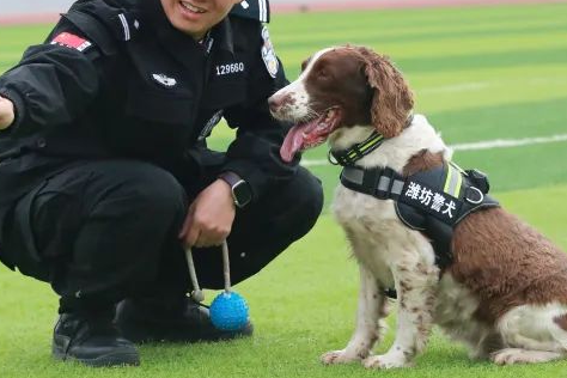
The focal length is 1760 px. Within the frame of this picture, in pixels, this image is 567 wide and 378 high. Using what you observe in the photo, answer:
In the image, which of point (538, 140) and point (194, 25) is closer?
point (194, 25)

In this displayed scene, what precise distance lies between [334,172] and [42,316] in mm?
4381

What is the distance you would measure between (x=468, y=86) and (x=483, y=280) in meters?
11.4

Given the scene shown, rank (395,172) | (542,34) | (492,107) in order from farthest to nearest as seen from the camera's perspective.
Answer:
(542,34)
(492,107)
(395,172)

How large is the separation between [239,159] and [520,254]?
3.54ft

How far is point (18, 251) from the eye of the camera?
5922 mm

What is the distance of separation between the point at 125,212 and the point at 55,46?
57 centimetres

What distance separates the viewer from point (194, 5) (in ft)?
18.4

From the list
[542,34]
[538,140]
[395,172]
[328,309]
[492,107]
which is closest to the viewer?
[395,172]

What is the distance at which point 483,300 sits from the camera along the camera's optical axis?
5.51 metres

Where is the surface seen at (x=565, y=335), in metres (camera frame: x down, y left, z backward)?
(0.45, -0.87, -5.44)

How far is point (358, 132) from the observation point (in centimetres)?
553

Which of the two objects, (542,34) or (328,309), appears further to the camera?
(542,34)

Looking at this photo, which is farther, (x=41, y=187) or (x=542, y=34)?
(x=542, y=34)

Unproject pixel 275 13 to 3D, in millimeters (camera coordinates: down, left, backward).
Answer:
(-4230, 188, -42519)

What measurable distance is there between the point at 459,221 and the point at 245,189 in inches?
31.3

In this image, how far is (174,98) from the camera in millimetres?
5746

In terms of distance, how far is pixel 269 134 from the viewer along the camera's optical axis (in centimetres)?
609

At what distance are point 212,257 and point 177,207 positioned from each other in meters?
0.52

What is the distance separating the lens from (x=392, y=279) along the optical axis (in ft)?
18.4

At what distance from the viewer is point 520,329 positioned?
5443 mm

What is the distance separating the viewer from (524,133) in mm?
12515

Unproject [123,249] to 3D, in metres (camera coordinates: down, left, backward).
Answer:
(0.19, 0.51, -5.68)
